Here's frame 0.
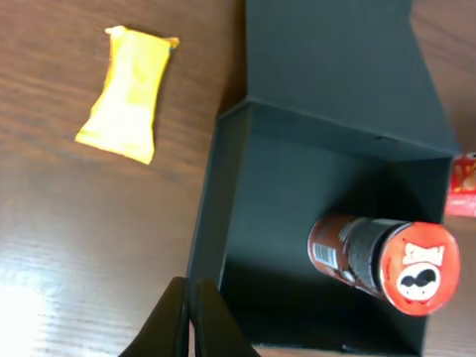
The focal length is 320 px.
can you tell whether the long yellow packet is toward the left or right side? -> left
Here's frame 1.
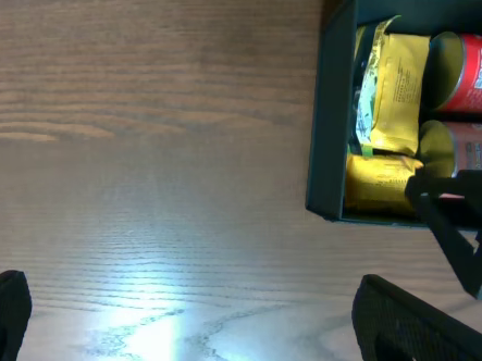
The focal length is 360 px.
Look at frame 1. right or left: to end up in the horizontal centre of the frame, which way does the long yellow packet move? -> left
